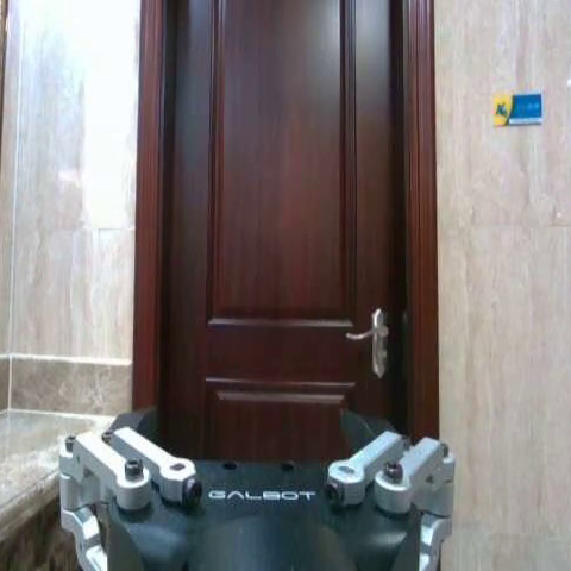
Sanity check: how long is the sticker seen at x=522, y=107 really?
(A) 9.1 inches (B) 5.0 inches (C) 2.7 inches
B

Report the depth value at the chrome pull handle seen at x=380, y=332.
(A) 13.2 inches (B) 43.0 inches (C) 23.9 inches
B

